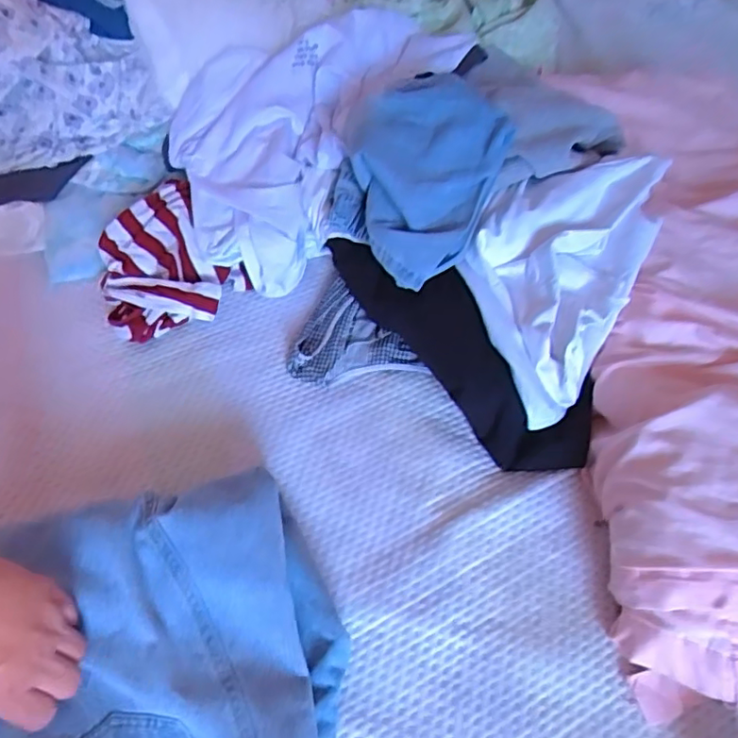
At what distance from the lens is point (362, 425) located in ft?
2.083

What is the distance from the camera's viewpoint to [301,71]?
2.696 ft

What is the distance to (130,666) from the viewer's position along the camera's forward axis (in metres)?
0.440

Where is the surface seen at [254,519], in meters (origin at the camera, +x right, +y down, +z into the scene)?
(-0.096, 0.126, 0.495)

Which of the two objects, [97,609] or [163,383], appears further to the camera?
[163,383]

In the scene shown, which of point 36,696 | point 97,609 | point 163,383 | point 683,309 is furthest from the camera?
point 163,383

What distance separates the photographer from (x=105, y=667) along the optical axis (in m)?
0.443

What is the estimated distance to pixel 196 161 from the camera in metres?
0.767

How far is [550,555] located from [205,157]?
63.0cm

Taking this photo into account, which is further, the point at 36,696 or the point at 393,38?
the point at 393,38

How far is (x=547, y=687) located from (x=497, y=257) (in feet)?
1.394

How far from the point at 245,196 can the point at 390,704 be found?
22.65 inches

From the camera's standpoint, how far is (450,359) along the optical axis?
67.2cm

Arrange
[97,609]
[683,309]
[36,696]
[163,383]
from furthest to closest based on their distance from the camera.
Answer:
[163,383] > [683,309] > [97,609] > [36,696]

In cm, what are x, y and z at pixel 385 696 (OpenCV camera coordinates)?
(1.4, 27.3, 49.3)

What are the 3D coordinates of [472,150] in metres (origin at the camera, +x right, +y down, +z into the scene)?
(0.113, -0.239, 0.644)

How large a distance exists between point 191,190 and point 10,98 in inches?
11.50

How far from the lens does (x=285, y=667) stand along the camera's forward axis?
0.466 m

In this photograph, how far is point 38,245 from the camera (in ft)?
2.487

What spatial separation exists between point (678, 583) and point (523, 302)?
0.300 meters

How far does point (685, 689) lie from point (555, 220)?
465 mm

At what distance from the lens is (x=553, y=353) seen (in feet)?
1.965

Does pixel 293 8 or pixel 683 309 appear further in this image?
pixel 293 8
